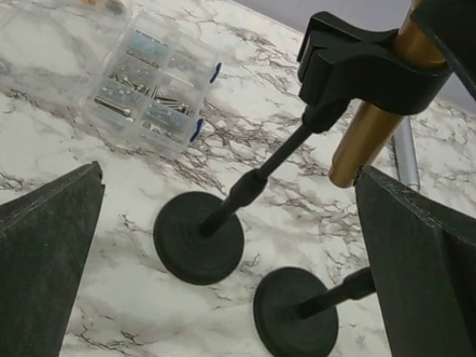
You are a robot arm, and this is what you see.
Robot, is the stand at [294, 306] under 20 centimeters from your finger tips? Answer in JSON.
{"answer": false}
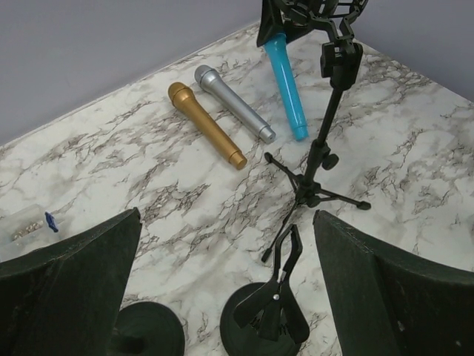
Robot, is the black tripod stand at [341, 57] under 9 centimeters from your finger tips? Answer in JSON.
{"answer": false}
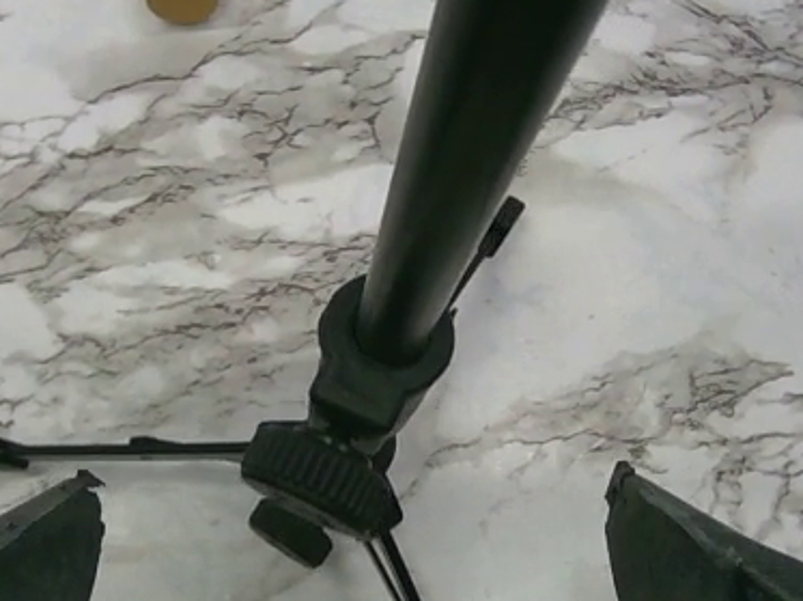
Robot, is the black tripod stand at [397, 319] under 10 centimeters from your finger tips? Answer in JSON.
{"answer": true}
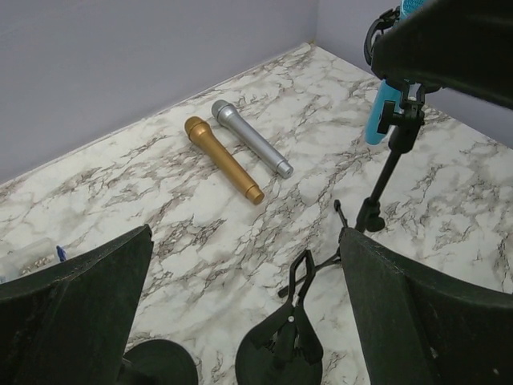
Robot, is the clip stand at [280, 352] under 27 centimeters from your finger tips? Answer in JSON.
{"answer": true}
